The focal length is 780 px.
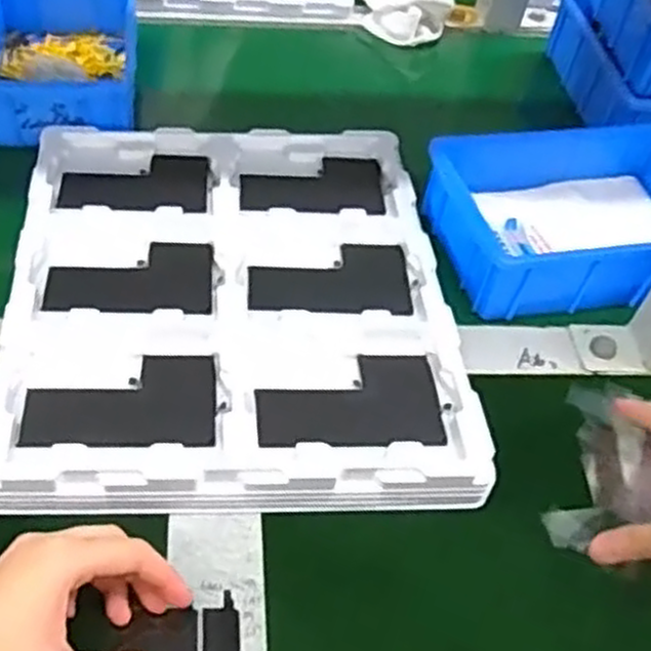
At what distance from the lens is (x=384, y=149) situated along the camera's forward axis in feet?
2.03

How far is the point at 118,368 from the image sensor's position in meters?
0.45

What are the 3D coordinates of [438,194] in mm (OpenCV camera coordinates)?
(79, -94, 581)

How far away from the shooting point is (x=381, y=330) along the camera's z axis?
1.616 feet

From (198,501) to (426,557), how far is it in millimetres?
126

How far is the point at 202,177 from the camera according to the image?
576 millimetres

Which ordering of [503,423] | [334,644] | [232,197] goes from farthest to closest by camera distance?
[232,197]
[503,423]
[334,644]

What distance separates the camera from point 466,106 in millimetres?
850

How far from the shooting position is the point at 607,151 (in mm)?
626

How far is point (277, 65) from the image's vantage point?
4.340 ft

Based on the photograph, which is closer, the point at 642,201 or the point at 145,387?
the point at 145,387

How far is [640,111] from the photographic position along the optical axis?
661 millimetres

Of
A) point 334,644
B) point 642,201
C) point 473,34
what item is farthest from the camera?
point 473,34

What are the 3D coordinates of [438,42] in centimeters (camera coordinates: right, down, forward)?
(11.1, -28.6, 82.1)

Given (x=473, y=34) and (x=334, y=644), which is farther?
(x=473, y=34)

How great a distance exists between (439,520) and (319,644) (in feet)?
0.33

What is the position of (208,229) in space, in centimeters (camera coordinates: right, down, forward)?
(-8.1, -6.6, 53.6)

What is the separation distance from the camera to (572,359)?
0.54m

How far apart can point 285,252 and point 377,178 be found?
0.378 ft

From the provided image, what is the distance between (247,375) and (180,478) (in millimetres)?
79

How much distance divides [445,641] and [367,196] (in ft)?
1.04

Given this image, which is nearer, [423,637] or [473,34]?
[423,637]

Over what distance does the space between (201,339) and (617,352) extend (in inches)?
10.81
